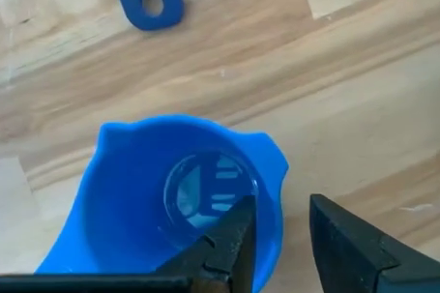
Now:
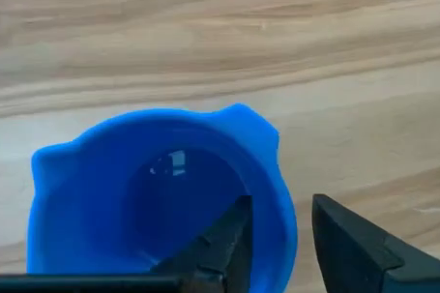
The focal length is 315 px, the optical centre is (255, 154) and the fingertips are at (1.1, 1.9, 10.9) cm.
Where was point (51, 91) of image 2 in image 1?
[74, 159]
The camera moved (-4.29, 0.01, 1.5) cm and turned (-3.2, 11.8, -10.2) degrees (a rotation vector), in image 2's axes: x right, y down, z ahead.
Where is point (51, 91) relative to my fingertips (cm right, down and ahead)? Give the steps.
Match in image 1: (74, 159)
Lens distortion: small
Corrected for the turn = (74, 159) rotated by (3.2, -11.8, 10.2) degrees = (-22, 97)
Parallax in x = -22 − 51 = -73 px
Pixels from centre = -22 − 255 = -277 px
Depth = (focal length × move right − pixels from centre × move ahead) / parallax = (315 × (-4.29) − (-277) × 1.5) / (-73) = (-1351.35 − (-415.5)) / (-73) = -935.85 / (-73) = 12.8 cm
Right of the camera = (x − centre x) × depth / focal length = (51 − 255) × 12.8 / 315 = -8.3 cm
Down from the camera = (y − centre y) × depth / focal length = (91 − 154) × 12.8 / 315 = -2.6 cm
Offset = (right, down, depth) − fingertips = (-8.3, -2.6, 12.8) − (1.1, 1.9, 10.9) = (-9.4, -4.5, 1.9) cm
Between the fingers? no
